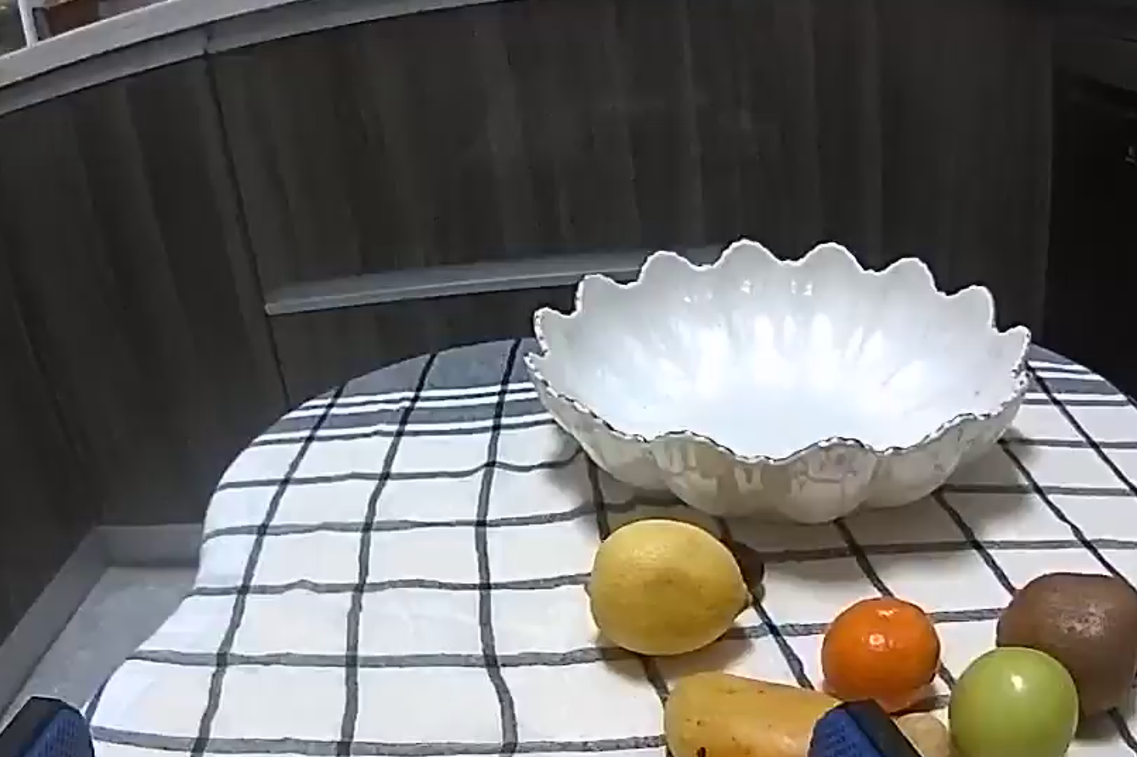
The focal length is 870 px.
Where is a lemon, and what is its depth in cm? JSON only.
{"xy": [669, 585], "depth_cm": 31.9}
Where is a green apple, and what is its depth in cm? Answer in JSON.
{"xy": [1013, 712], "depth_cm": 23.0}
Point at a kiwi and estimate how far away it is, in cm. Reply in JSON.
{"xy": [1092, 623], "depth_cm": 24.5}
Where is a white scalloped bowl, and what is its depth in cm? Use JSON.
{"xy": [746, 382], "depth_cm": 53.6}
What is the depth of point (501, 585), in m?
0.403
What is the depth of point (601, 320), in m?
0.544
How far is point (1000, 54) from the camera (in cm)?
78.2
